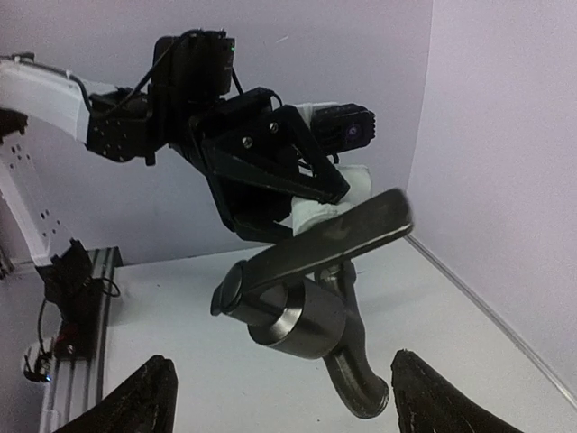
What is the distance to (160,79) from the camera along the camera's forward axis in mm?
247

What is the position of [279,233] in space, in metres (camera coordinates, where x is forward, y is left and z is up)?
(0.213, 0.002, -0.011)

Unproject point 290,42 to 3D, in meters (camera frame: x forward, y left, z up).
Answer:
(0.551, -0.017, 0.345)

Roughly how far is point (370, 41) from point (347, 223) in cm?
67.6

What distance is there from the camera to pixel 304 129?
7.50 inches

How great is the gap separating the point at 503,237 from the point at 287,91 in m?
0.54

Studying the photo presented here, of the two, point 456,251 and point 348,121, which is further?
point 456,251

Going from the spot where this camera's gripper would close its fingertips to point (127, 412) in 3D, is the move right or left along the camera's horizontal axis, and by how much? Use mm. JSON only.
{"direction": "left", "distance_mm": 42}

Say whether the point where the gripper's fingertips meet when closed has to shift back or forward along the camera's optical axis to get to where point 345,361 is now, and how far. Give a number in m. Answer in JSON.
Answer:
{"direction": "forward", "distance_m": 0.017}

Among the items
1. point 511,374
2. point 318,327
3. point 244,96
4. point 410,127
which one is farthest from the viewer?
point 410,127

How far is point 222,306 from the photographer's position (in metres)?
0.10

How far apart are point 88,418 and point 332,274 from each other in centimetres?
10.5

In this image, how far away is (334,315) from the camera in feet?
0.36

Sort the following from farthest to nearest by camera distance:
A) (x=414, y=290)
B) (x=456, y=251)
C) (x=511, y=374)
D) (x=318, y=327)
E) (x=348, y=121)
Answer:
(x=456, y=251), (x=414, y=290), (x=511, y=374), (x=348, y=121), (x=318, y=327)

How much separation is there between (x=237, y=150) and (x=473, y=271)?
64.3cm

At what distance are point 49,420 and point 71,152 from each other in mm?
484

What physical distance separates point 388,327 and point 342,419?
20.1cm

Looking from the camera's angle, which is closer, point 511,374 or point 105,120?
point 105,120

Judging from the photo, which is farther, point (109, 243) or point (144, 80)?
point (109, 243)

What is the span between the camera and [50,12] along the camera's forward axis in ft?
1.20

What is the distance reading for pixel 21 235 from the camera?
0.55 m

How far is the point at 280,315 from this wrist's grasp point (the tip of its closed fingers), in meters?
0.02

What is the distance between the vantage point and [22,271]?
551mm

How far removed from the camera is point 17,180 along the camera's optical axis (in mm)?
317

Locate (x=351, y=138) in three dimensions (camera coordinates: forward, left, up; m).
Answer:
(0.254, -0.059, 0.067)

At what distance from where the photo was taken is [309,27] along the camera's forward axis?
0.55 metres

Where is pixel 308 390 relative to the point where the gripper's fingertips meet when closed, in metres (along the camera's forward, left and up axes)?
(0.311, -0.037, -0.201)
